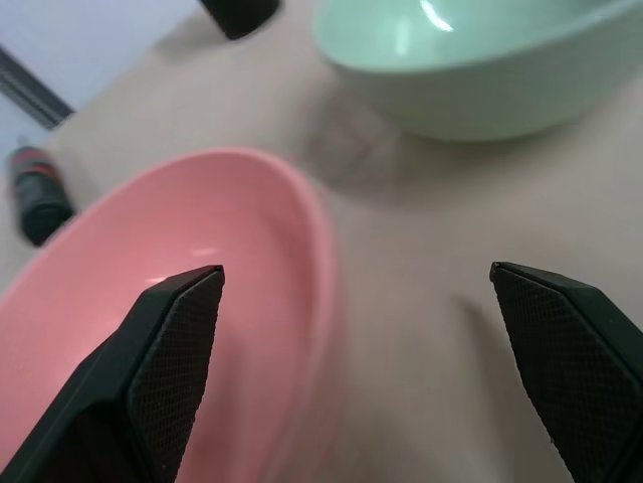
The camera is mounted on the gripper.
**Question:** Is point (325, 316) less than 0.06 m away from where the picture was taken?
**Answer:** no

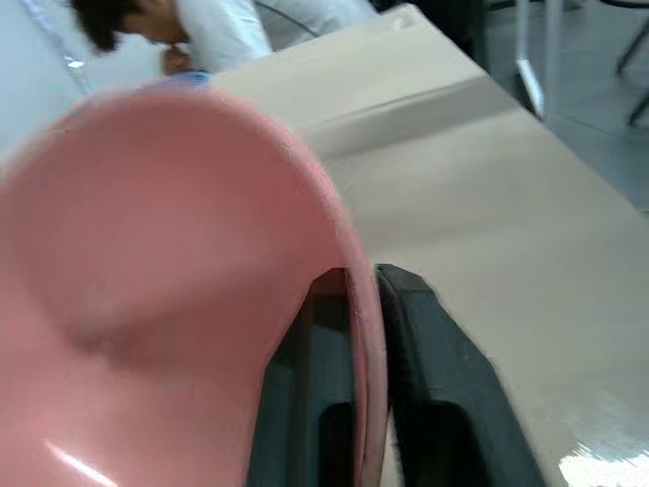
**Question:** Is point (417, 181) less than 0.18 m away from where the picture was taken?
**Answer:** no

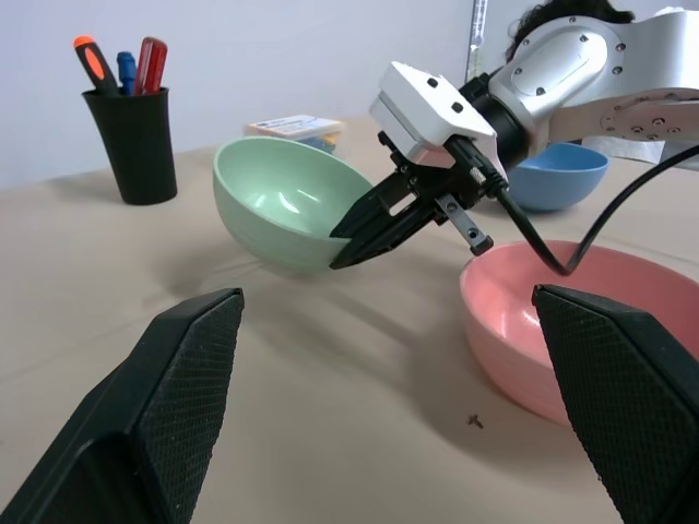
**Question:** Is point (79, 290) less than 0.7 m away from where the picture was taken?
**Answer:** yes

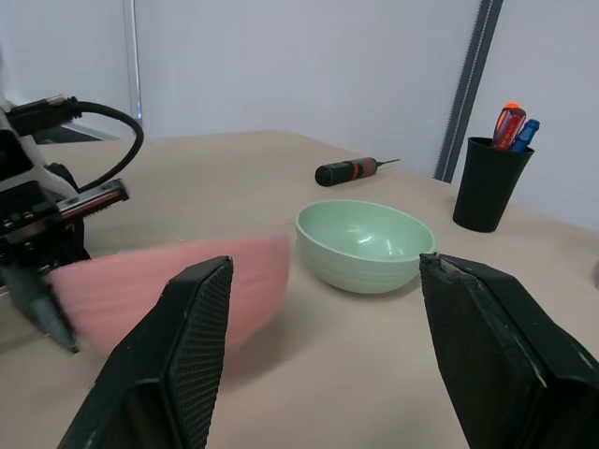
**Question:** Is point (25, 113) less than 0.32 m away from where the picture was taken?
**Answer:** yes

